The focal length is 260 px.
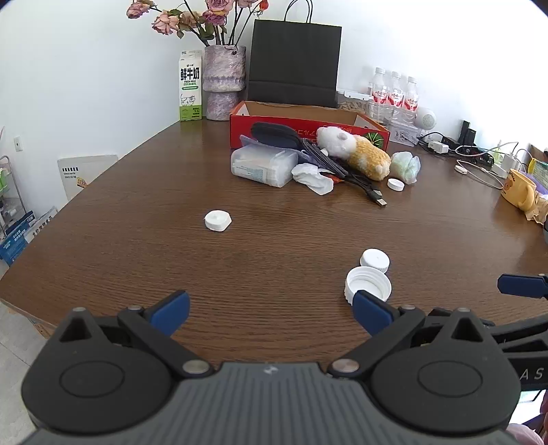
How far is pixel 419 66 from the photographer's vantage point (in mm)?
647

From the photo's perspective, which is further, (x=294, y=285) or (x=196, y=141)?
(x=196, y=141)

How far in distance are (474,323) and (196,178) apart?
38.2cm

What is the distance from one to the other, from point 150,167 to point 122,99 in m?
0.649

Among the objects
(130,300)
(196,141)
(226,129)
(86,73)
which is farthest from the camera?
(86,73)

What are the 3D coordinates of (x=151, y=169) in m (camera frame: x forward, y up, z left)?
(0.404, 0.104, 0.209)

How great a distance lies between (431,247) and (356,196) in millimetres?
135

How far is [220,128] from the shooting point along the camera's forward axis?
637 mm

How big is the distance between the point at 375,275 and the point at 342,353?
0.262ft

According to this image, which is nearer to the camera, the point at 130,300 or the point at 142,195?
the point at 130,300

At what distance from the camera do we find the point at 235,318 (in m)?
0.189

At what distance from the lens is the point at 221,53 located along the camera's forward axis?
58.9 centimetres

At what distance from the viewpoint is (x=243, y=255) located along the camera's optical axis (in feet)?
0.809

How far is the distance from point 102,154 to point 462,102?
1498 mm

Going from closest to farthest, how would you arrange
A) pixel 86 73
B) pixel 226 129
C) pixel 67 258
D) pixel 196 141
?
pixel 67 258, pixel 196 141, pixel 226 129, pixel 86 73

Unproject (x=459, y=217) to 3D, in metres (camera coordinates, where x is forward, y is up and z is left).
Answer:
(0.341, 0.019, -0.313)

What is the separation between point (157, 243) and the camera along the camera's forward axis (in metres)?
0.253

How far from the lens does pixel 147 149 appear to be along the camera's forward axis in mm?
496

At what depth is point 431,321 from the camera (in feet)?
0.270

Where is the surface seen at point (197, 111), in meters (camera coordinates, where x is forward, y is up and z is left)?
(0.725, 0.374, 0.234)

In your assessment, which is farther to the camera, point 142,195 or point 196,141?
point 196,141

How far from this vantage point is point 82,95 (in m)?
0.747

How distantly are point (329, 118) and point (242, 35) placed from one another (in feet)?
1.347
